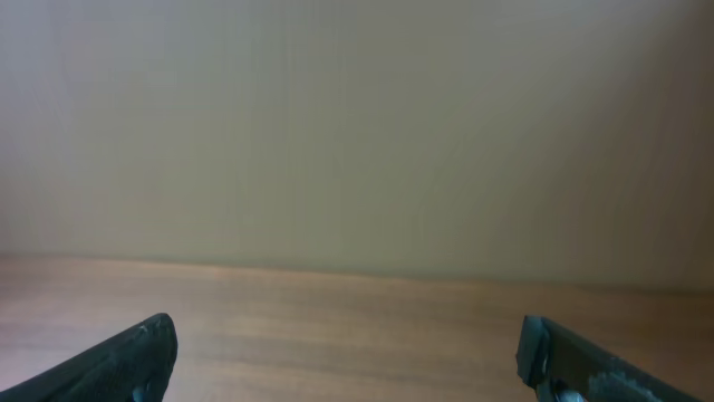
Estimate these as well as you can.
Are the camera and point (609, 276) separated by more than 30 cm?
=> yes
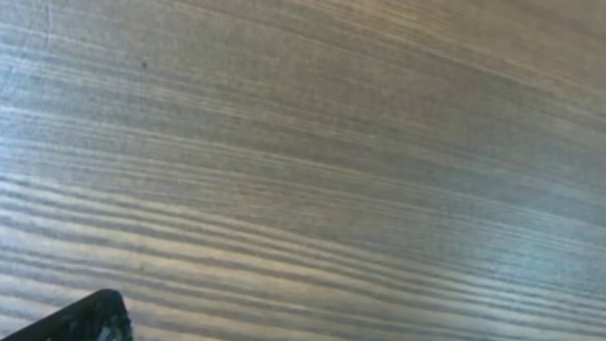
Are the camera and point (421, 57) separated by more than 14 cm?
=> yes
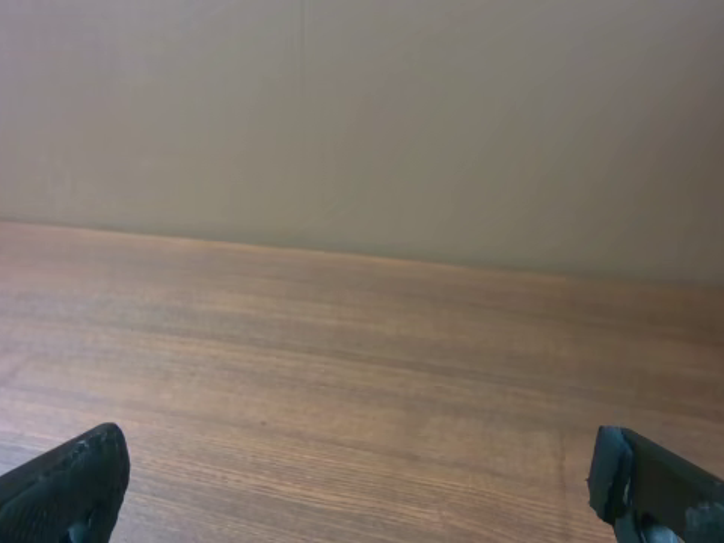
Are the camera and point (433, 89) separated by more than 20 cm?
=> yes
